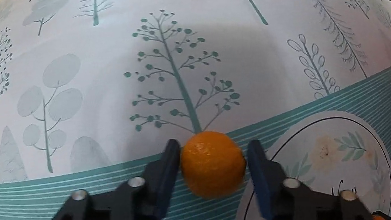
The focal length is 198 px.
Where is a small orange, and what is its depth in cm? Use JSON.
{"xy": [212, 164], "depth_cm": 9.9}
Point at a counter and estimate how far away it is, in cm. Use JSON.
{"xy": [180, 7], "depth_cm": 18.1}
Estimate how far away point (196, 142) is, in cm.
10.7
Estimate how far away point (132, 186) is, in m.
0.073
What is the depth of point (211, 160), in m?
0.100
